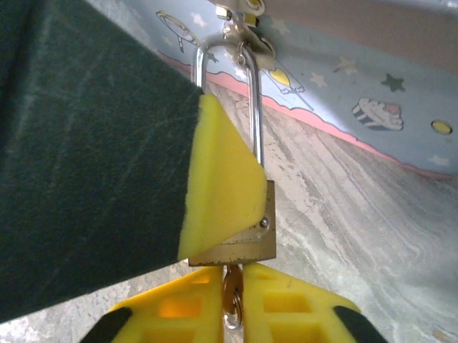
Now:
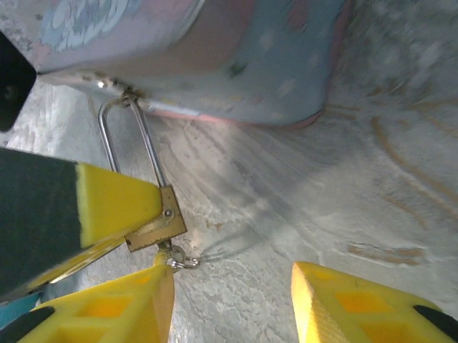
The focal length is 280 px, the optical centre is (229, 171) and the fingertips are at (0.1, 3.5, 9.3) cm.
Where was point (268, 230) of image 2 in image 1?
[333, 275]
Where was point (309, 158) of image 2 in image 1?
[407, 215]
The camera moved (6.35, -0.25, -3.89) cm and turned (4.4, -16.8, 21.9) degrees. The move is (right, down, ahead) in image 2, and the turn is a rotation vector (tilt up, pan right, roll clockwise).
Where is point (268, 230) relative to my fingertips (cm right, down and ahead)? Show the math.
In image 1: (333, 275)
Lens distortion: small
With the camera's turn undone = (333, 275) rotated by (-4.4, 16.8, -21.9) degrees = (492, 248)
Parallax in x = 492 - 268 = 224 px
Pixels from centre = 492 - 229 = 263 px
Depth = (focal length × move right - pixels from centre × move ahead) / parallax = (280 × 6.35 - 263 × (-3.89)) / 224 = (1778 - (-1023.07)) / 224 = 2801.07 / 224 = 12.5 cm
Right of the camera = (x - centre x) × depth / focal length = (268 - 229) × 12.5 / 280 = 1.7 cm
Down from the camera = (y - centre y) × depth / focal length = (230 - 171) × 12.5 / 280 = 2.6 cm
Offset = (right, down, depth) - fingertips = (1.7, 2.6, 12.5) - (0.1, 3.5, 9.3) = (1.6, -0.9, 3.2) cm
Between the fingers? no
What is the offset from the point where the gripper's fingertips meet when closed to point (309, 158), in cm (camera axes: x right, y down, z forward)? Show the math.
In image 1: (407, 215)
Lens distortion: small
With the camera's turn undone = (407, 215) rotated by (-4.4, 16.8, -21.9) degrees = (564, 143)
Parallax in x = 564 - 309 = 255 px
Pixels from centre = 564 - 229 = 335 px
Depth = (focal length × move right - pixels from centre × move ahead) / parallax = (280 × 6.35 - 335 × (-3.89)) / 255 = (1778 - (-1303.15)) / 255 = 3081.15 / 255 = 12.1 cm
Right of the camera = (x - centre x) × depth / focal length = (309 - 229) × 12.1 / 280 = 3.5 cm
Down from the camera = (y - centre y) × depth / focal length = (158 - 171) × 12.1 / 280 = -0.6 cm
Offset = (right, down, depth) - fingertips = (3.5, -0.6, 12.1) - (0.1, 3.5, 9.3) = (3.4, -4.1, 2.8) cm
Between the fingers? no
